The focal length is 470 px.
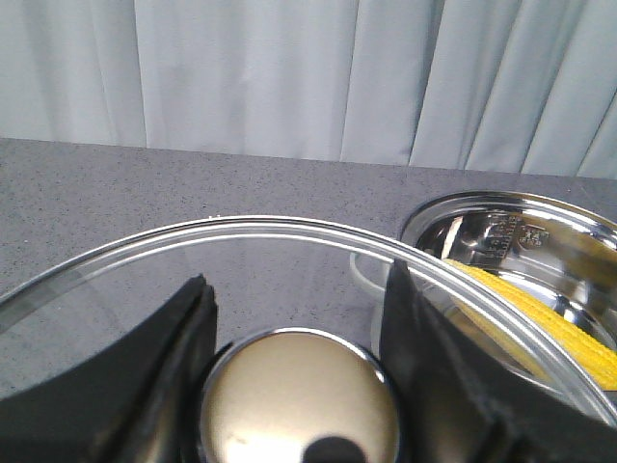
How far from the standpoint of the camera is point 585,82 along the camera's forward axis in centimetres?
70.5

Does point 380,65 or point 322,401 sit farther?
point 380,65

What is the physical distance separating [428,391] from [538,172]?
31.59 inches

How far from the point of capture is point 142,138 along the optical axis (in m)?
0.773

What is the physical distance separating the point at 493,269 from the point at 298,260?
21.1 cm

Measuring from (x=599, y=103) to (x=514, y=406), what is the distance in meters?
0.796

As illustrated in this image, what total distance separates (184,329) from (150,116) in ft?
2.325

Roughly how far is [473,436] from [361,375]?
0.031 metres

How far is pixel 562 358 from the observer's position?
0.168 meters

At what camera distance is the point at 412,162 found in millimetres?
790

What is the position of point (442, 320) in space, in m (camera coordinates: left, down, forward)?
(-0.028, 0.024, 0.101)

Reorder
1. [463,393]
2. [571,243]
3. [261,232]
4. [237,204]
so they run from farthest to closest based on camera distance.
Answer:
[237,204] → [571,243] → [261,232] → [463,393]

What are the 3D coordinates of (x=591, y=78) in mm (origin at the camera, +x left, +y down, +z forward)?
(-415, -193, 701)

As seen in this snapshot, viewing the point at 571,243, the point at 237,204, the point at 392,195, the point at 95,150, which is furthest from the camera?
the point at 95,150

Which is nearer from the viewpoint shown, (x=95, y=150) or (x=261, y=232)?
(x=261, y=232)

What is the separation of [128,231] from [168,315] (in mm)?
538

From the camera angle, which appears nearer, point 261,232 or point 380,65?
point 261,232

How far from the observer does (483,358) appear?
8.7cm

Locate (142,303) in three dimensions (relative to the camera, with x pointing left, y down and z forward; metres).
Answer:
(0.167, 0.093, 0.474)

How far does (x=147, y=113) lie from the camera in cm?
74.4

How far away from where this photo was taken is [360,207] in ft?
2.232

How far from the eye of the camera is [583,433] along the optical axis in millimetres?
65

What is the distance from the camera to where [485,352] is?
0.090 metres
